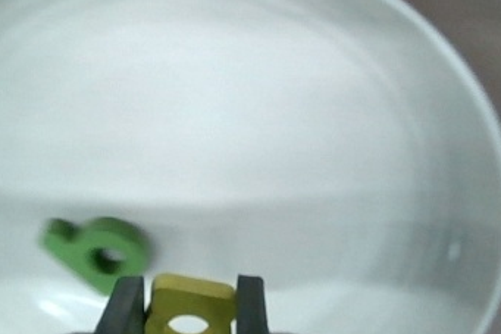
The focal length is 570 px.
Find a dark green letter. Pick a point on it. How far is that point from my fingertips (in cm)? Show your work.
Where the fingertips would meet: at (192, 312), depth ≈ 16.4 cm
Dark green letter: at (99, 246), depth ≈ 18.5 cm
Ahead = object depth - fingertip depth = 18.5 - 16.4 = 2.1 cm
Right of the fingertips ≈ -3.2 cm
Down from the fingertips ≈ -1.4 cm
Distance = √(ahead² + right² + down²) = √(2.1² + (-3.2)² + (-1.4)²) = 4.1 cm
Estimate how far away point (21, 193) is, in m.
0.183
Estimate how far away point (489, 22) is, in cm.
16.6
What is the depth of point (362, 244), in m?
0.190
